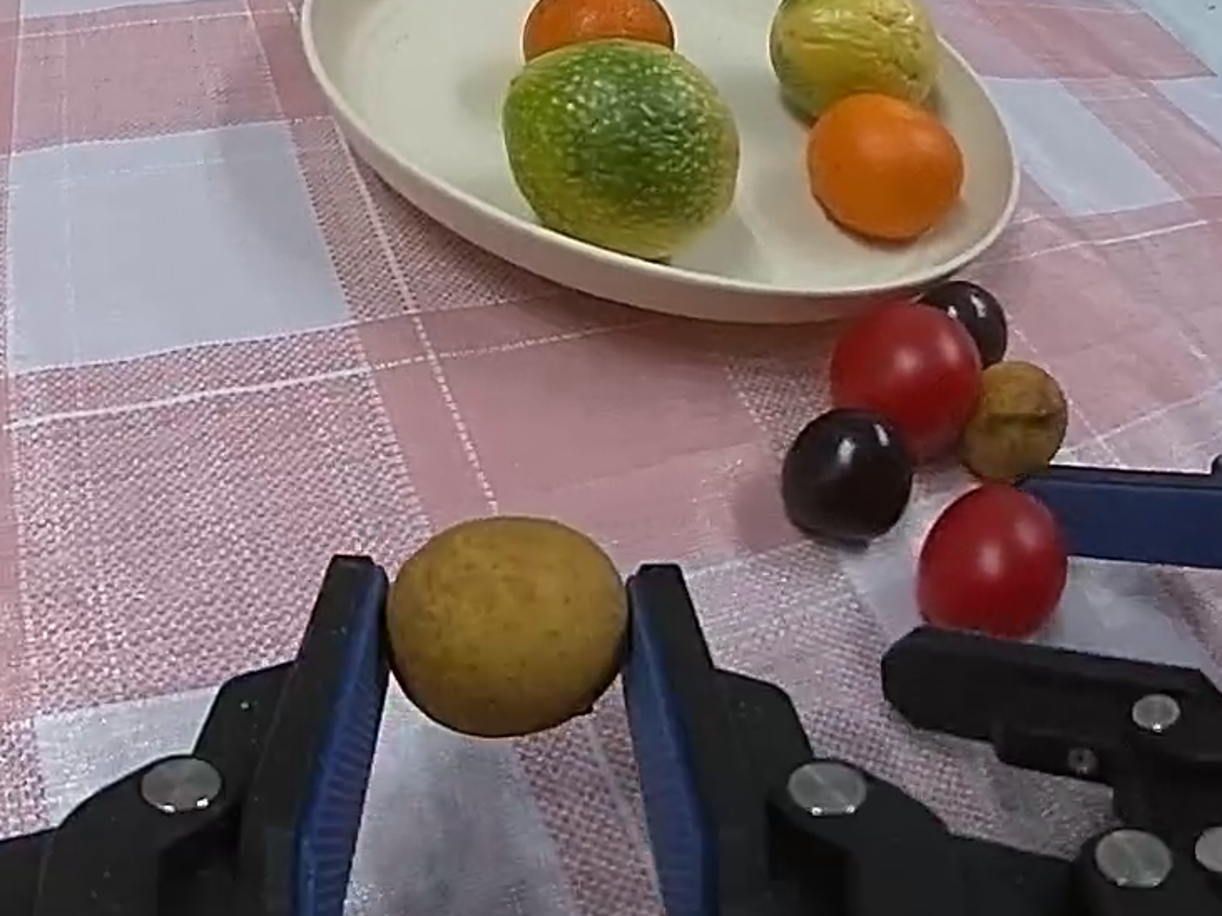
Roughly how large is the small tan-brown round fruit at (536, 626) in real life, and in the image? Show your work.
Actual span ≈ 2.6 cm
Endpoints: (386, 626), (624, 626)
Span in pixels = 624 - 386 = 238 px
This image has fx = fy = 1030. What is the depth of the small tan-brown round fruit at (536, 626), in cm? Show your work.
Distance from the camera = focal length * actual span / span in pixels = 1030 * 2.6 / 238 = 11.3 cm
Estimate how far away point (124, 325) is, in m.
0.201
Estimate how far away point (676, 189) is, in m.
0.204
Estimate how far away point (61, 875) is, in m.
0.065
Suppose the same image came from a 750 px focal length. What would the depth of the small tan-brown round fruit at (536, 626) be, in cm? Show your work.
Distance from the camera = focal length * actual span / span in pixels = 750 * 2.6 / 238 = 8.2 cm
